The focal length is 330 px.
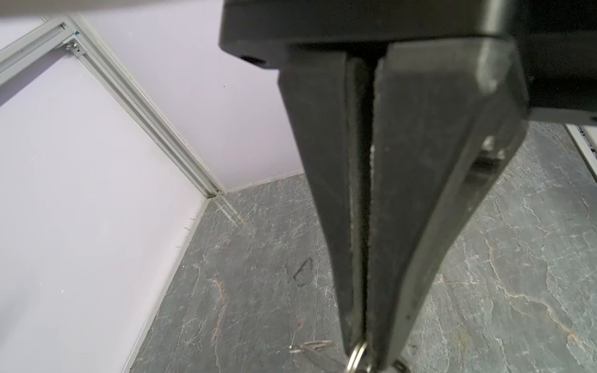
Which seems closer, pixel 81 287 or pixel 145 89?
pixel 81 287

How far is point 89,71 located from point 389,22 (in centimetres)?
75.9

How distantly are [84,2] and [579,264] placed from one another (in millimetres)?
455

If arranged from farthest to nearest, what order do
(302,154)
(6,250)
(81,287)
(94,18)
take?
(94,18), (81,287), (6,250), (302,154)

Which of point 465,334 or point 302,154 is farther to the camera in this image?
point 465,334

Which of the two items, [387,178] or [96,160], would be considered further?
[96,160]

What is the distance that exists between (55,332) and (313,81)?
62.6 centimetres

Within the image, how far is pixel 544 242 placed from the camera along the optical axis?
369 millimetres

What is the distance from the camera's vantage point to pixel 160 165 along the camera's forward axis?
30.63 inches

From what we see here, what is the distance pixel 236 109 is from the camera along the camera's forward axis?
0.711 m

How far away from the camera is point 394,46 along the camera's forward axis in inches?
2.39

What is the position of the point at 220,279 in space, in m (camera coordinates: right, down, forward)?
(-0.135, 0.156, 0.611)

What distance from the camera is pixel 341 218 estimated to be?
83 millimetres

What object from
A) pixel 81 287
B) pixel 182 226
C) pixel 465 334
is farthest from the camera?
pixel 182 226

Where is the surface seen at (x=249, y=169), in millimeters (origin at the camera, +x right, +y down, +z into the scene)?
(-111, -36, 814)

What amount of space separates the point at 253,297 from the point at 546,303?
0.401 m

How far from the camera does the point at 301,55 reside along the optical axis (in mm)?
78

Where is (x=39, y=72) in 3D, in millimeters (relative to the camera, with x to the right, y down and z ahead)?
(-416, -172, 606)

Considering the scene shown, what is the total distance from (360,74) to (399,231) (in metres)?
0.034

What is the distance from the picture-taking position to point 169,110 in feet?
2.464

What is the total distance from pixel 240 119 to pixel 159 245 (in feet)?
0.970

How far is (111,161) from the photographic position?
68.1cm

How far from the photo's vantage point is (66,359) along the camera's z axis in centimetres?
53.4
